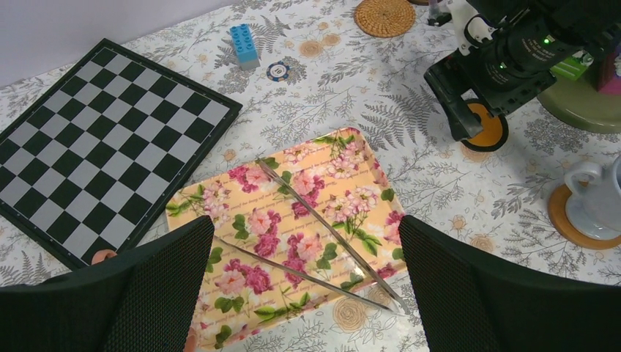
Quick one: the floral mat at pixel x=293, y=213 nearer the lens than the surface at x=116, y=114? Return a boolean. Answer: true
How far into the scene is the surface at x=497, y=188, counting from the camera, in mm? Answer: Its depth is about 426 mm.
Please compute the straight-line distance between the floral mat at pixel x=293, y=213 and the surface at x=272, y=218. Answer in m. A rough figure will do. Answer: approx 0.03 m
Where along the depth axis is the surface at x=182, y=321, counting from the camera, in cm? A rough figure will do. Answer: It's roughly 11 cm from the lens.
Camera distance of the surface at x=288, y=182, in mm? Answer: The surface at x=288, y=182 sits about 445 mm away.
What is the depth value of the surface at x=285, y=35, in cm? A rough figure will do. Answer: Maybe 56 cm.
